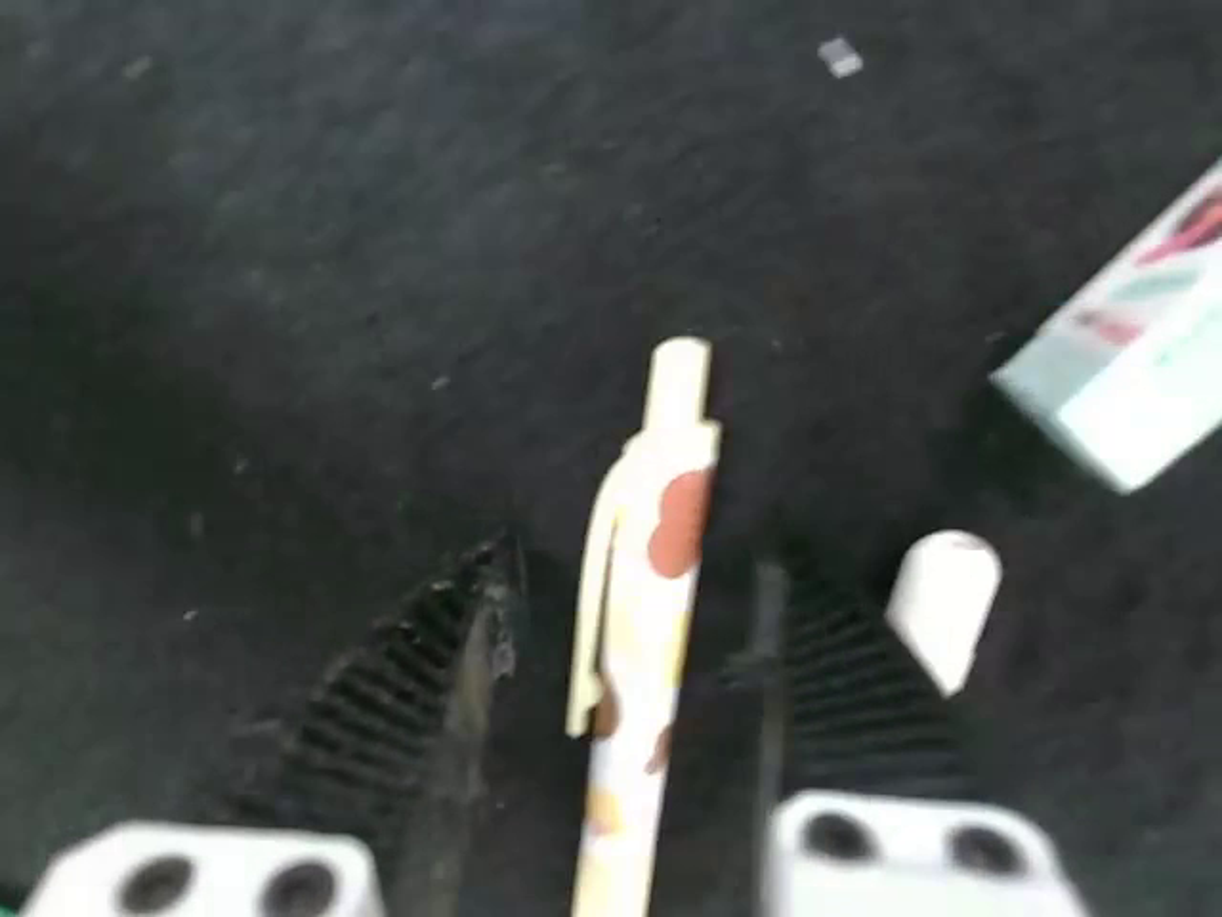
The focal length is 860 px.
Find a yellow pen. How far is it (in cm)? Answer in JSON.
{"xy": [646, 520], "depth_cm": 11.9}
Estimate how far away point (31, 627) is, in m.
0.13
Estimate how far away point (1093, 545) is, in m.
0.12
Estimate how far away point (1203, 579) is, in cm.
12.7
